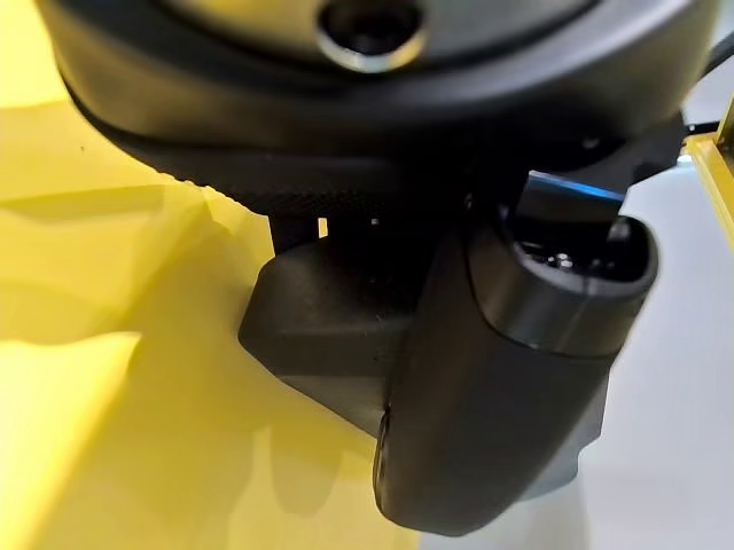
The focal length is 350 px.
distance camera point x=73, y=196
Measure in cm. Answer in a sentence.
The camera sees point x=73, y=196 at a depth of 10.5 cm.

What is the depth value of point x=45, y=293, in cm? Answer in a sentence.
From the lens, point x=45, y=293 is about 9.6 cm away.

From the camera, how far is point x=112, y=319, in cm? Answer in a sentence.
The camera sees point x=112, y=319 at a depth of 10.9 cm.

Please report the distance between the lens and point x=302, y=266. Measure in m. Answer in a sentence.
From the lens, point x=302, y=266 is about 0.102 m away.

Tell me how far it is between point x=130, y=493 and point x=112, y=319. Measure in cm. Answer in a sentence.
The distance of point x=130, y=493 from point x=112, y=319 is about 5.4 cm.

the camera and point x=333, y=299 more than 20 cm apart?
No

